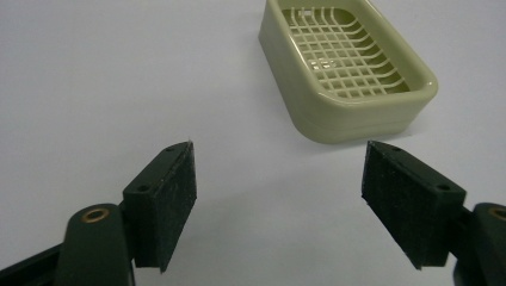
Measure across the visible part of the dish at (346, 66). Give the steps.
Real span ≈ 10.0 cm
Edges: (272, 72), (431, 72)
Span in the image = 431 - 272 = 159 px
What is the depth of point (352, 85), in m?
0.172
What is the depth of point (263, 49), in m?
0.204
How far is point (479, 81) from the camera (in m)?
0.212
